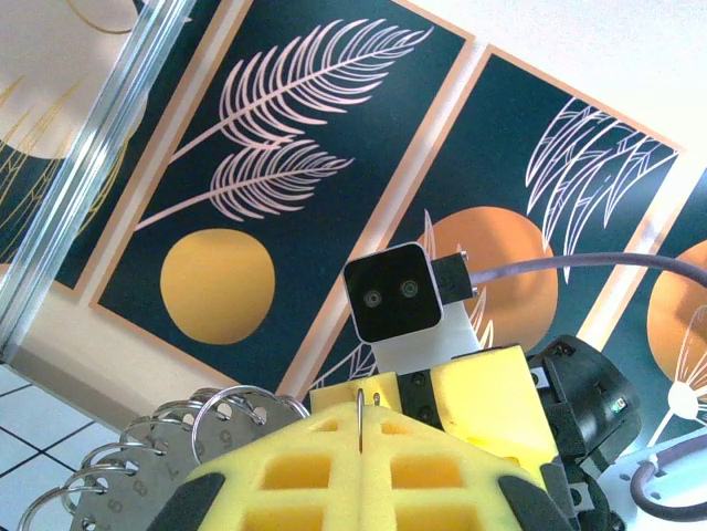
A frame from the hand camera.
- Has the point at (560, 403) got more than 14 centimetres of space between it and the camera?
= yes
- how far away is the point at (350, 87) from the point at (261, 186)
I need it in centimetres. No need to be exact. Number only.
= 20
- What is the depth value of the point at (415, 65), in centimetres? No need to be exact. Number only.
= 64
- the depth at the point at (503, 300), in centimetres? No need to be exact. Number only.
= 65
